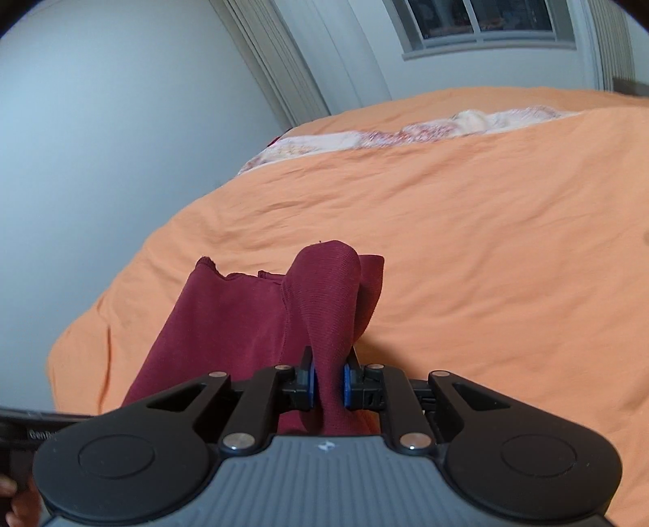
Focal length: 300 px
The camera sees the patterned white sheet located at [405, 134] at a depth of 59.6 centimetres.
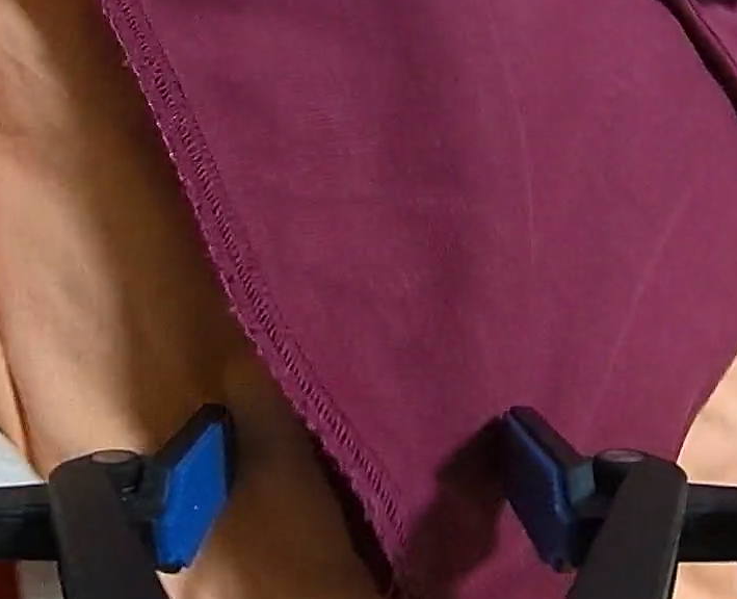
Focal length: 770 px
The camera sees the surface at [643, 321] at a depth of 23.6 centimetres.
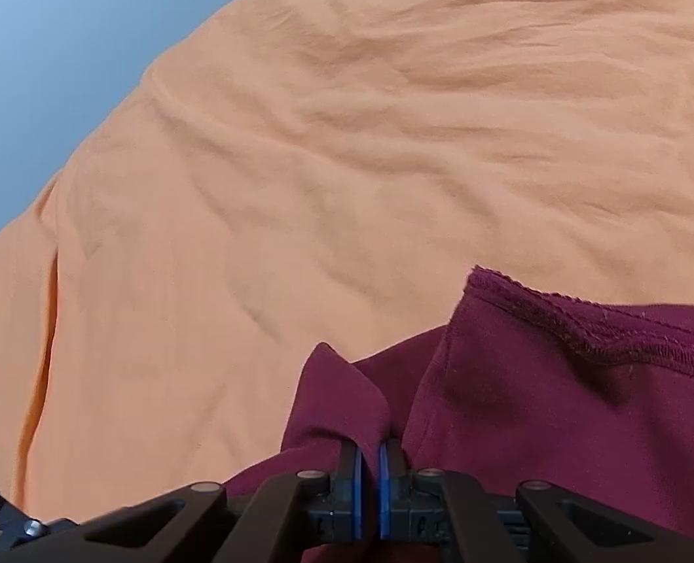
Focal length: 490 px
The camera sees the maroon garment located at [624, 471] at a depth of 12.3 centimetres.
